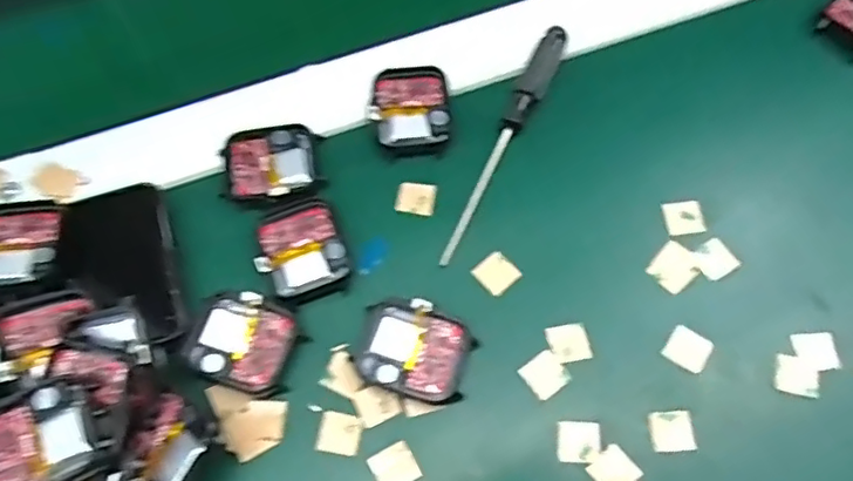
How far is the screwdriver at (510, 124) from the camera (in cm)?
31.3
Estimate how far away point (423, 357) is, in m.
0.272
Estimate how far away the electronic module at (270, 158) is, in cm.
31.1
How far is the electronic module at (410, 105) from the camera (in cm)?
32.2
